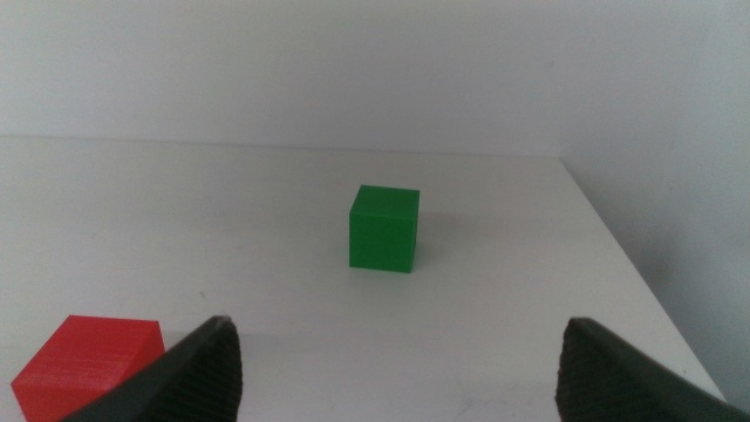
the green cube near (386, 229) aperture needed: 2.1 inches.
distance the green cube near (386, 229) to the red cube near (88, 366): 8.7 inches.
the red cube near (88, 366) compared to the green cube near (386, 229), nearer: The red cube.
